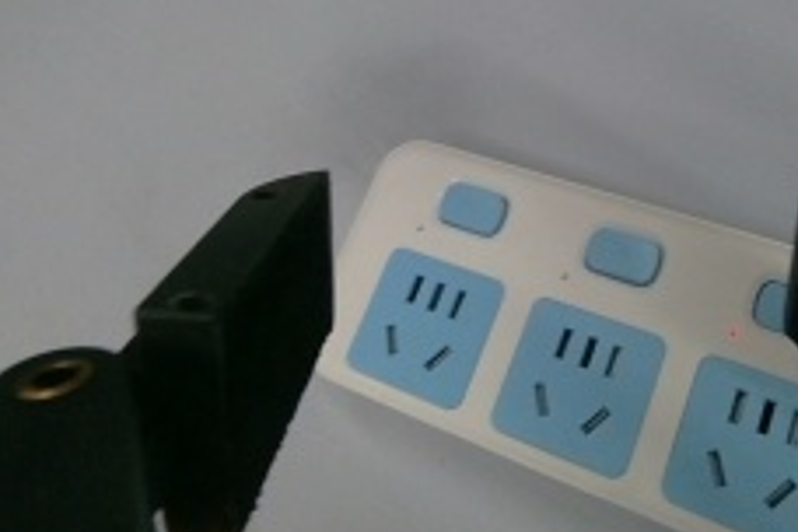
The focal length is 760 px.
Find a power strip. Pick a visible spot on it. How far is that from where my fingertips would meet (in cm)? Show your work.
Where the fingertips would meet: pixel (545, 208), depth ≈ 11.2 cm
Power strip: pixel (561, 313), depth ≈ 18.7 cm
Forward = object depth - fingertip depth = 18.7 - 11.2 = 7.5 cm
Right of the fingertips ≈ 1.0 cm
Down from the fingertips ≈ 3.0 cm
Straight-line distance = sqrt(forward^2 + right^2 + down^2) = sqrt(7.5^2 + 1.0^2 + 3.0^2) = 8.1 cm
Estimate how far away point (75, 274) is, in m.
0.266
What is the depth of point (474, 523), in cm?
20.1
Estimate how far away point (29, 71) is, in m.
0.310
